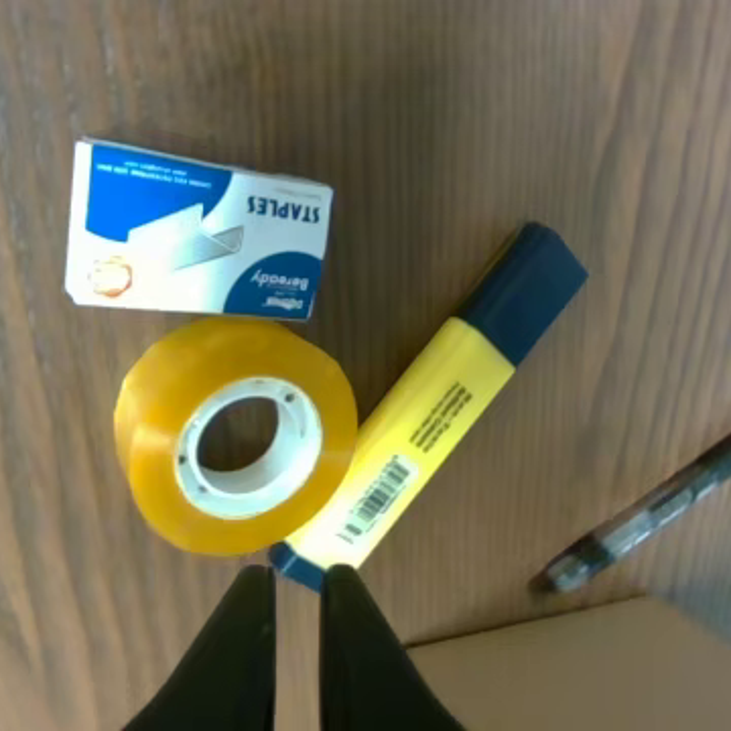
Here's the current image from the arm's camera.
Question: If this photo were flipped left to right, would the barcode label @ (x=399, y=470) appear to the left or right of the yellowish tape roll @ (x=228, y=362)?
[A] left
[B] right
Answer: A

Question: Someone behind the camera is looking at the yellow highlighter @ (x=439, y=396). Which way should they turn their head to see the yellowish tape roll @ (x=228, y=362), left or right?
[A] left
[B] right
Answer: A

